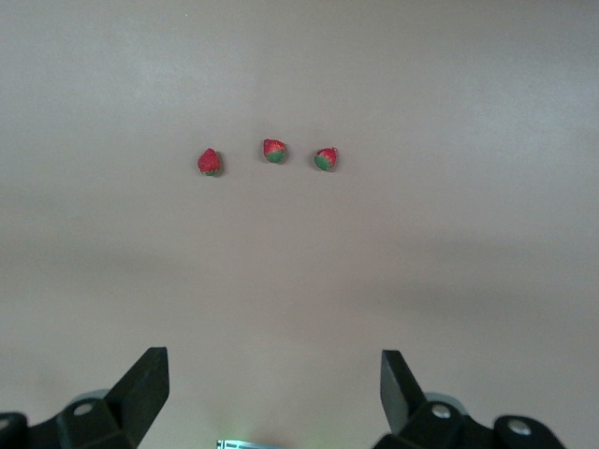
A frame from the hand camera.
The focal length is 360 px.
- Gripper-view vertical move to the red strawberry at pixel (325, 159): Up.
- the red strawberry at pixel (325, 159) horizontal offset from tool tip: 5 centimetres to the right.
